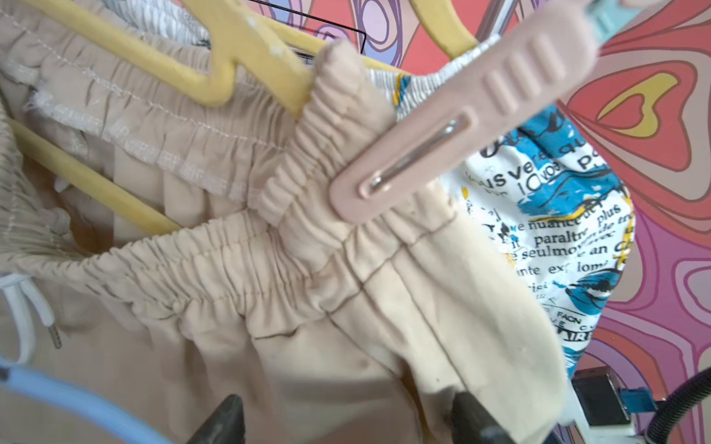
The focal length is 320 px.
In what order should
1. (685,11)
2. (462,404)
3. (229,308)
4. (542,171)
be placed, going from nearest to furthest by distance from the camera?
(462,404) → (229,308) → (542,171) → (685,11)

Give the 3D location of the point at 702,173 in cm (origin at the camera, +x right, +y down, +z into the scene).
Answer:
(51.3, -6.6, 48.4)

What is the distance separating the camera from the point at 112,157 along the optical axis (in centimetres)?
12.6

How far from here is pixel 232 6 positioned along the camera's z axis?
0.270 ft

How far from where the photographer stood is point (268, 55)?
0.278 ft

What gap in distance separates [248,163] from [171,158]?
0.107 feet

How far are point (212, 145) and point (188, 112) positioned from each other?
0.049 ft

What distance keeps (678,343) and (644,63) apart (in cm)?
42.6

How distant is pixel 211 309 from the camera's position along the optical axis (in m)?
0.111

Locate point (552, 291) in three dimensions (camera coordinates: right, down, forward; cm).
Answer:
(11.4, 3.8, 18.5)

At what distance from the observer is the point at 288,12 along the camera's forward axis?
1.492 ft

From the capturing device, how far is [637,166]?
0.549 m

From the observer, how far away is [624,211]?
0.545 feet

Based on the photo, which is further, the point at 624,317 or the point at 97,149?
the point at 624,317

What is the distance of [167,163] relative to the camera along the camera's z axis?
115 mm

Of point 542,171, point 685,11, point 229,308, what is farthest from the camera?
point 685,11

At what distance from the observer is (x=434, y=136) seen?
70 mm

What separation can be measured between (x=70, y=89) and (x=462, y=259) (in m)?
0.147

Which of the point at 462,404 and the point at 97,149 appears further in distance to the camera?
the point at 97,149

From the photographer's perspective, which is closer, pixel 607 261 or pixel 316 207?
pixel 316 207

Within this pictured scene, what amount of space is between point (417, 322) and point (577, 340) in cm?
16.9

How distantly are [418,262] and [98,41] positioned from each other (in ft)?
0.417

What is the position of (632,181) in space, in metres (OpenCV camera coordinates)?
(0.471, -0.063, 0.554)
